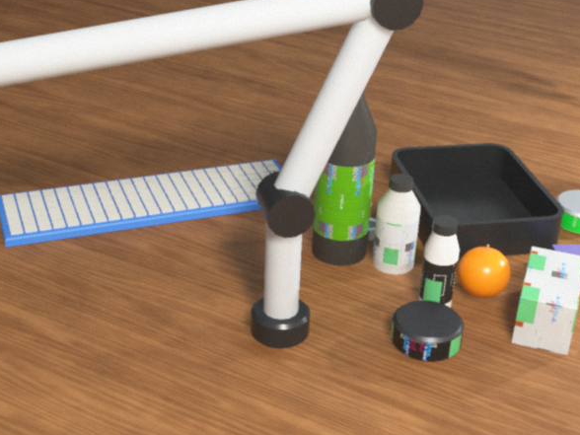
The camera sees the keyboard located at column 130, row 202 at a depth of 1.41 m.
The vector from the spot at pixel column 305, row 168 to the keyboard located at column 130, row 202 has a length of 0.44 m.
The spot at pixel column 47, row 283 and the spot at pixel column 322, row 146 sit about 0.44 m from each other.
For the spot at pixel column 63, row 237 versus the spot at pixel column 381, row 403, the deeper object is the spot at pixel column 63, row 237.
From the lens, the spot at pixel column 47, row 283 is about 1.25 m away.
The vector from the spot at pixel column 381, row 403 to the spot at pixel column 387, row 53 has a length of 1.12 m.
